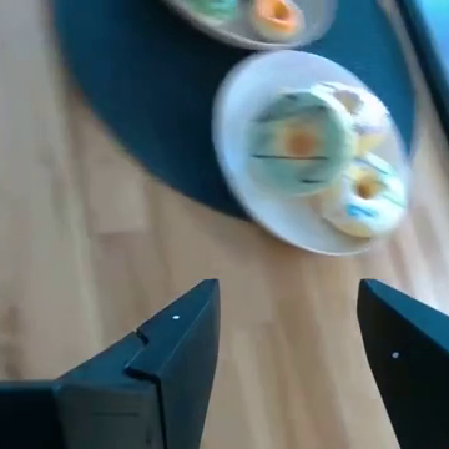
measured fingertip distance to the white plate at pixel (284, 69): 315 mm
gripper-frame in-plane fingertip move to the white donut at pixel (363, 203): right by 77 mm, down by 46 mm
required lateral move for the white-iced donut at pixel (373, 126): right
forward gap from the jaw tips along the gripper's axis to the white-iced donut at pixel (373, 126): 256 mm
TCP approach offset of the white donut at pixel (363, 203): 227 mm
